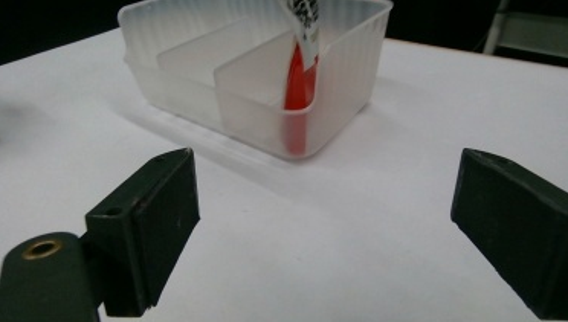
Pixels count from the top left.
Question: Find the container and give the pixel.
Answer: [339, 69]

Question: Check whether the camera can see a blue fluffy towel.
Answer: No

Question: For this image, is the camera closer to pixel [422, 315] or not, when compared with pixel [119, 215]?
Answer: No

